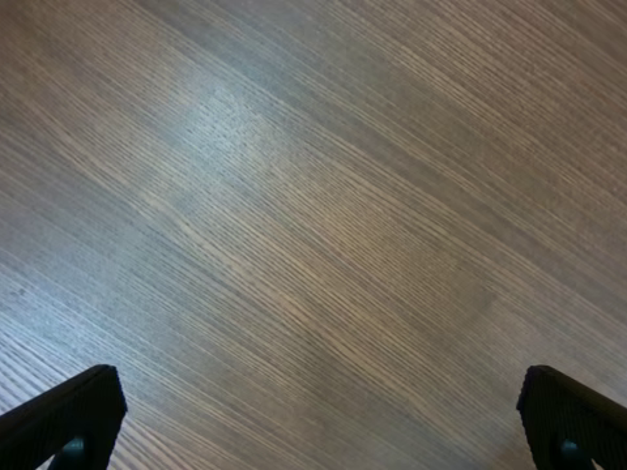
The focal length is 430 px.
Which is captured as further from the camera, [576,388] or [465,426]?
[465,426]

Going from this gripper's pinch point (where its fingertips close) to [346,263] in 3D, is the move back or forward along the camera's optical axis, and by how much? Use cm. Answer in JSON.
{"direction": "forward", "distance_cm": 18.9}

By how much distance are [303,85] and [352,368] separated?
0.631 ft

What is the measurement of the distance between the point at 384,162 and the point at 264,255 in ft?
0.330

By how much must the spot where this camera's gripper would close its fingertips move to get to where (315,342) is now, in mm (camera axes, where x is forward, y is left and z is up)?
(193, 0, -39)

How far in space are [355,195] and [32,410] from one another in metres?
0.230

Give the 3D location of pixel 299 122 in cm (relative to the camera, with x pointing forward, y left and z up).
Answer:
(27.8, 0.9, 7.4)

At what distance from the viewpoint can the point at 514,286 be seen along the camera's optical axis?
28.4cm

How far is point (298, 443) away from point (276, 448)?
0.63 inches

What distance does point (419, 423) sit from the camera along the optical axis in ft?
0.958

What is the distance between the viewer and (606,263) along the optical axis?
0.927 ft

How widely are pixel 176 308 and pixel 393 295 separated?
0.481 ft

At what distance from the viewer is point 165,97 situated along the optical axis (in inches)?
10.95

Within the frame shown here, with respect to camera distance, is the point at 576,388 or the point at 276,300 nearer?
the point at 576,388

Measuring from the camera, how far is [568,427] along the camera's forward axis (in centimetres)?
7.7

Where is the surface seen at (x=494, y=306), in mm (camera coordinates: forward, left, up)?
(286, -124, -49)

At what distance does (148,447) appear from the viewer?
295 mm

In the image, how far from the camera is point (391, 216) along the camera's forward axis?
0.282 m

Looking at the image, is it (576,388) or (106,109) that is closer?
(576,388)

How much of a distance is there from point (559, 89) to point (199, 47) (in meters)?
0.238

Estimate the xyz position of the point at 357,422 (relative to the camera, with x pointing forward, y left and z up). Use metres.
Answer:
(0.292, -0.031, -0.130)

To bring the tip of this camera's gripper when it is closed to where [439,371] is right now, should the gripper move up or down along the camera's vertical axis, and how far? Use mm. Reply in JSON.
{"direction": "down", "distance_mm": 60}

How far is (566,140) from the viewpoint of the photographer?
0.908 feet

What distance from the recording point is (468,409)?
291 mm

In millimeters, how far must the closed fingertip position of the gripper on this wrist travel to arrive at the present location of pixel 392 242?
197
